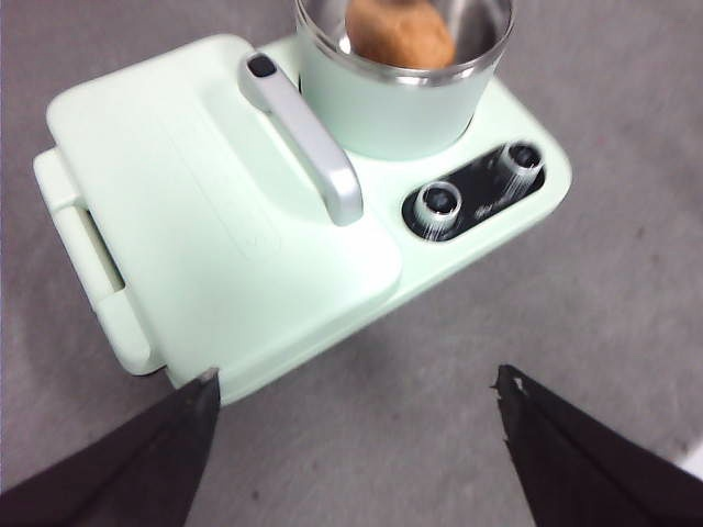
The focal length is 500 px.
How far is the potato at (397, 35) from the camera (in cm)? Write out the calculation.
Real size ≈ 7.7 cm
Edge pixels: (348, 35), (450, 35)
Apparent size = 450 − 348 = 102 px
Distance from the camera = focal length × real size ÷ apparent size = 500 × 7.7 ÷ 102 = 37.7 cm
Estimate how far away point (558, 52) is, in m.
0.561
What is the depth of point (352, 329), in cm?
34.8
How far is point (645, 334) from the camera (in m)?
0.422
